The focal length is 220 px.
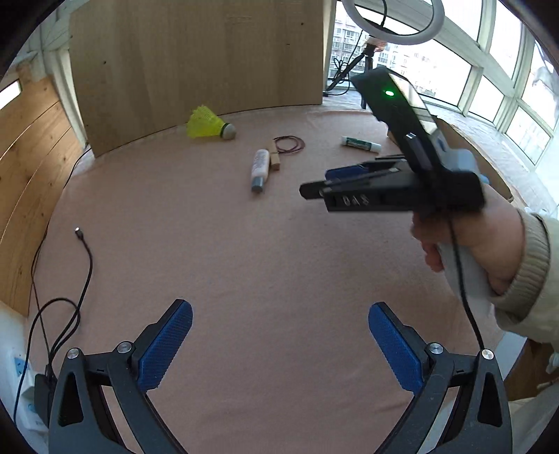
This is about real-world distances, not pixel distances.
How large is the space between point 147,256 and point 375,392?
0.265 meters

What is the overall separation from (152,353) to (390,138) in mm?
469

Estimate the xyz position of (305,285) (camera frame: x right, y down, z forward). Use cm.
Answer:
(2.3, 4.4, 19.6)

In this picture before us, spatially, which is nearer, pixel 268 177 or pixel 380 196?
pixel 380 196

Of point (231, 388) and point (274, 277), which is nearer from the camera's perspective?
point (231, 388)

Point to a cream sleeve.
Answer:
(531,265)

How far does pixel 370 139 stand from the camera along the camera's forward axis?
0.349 meters

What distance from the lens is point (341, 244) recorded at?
221mm

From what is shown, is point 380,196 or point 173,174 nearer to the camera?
point 380,196

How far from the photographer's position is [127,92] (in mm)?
273

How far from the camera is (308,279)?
0.199 meters

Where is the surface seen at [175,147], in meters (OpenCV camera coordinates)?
(-0.185, -0.160, 0.322)

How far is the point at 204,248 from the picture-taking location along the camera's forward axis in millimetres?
214

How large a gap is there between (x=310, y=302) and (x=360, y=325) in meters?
0.052

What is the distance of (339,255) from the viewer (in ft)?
0.702

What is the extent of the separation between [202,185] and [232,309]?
0.554 ft

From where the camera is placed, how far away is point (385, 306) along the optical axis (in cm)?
9.9

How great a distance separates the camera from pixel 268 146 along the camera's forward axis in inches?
12.15
